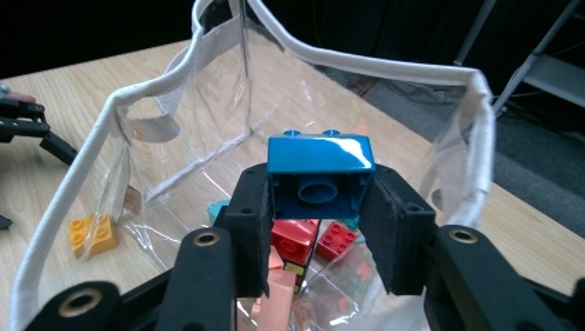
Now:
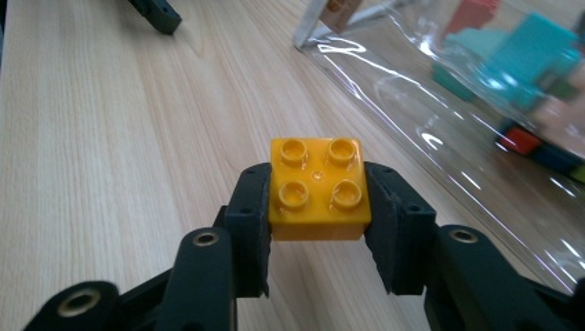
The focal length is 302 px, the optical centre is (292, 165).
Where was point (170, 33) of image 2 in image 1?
[5, 229]
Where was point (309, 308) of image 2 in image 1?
out of view
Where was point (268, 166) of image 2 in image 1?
on the gripper
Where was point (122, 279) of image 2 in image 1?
out of view
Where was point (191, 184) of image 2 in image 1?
out of view
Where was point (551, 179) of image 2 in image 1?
hidden
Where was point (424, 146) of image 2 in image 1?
hidden
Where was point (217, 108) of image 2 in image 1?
[44, 292]
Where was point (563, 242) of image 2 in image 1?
out of view
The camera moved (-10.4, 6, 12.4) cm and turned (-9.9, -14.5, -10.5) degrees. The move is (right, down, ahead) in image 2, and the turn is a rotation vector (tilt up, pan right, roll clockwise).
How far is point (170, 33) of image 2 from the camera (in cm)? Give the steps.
Same point in image 1: (5, 229)
Lens distortion: small
Corrected for the turn = (5, 229) rotated by (9.9, 14.5, 10.5) degrees = (124, 132)
Disparity in y = 132 - 33 = 99 px
Pixels from centre = 132 - 165 = -33 px
Depth = (focal length * move down - pixels from centre * move ahead) / disparity = (302 * 6 - (-33) * 12.4) / 99 = (1812 - (-409.2)) / 99 = 2221.2 / 99 = 22.4 cm
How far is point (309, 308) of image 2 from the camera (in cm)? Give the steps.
Same point in image 1: out of view, so can't triangulate
Depth ≈ 12.5 cm
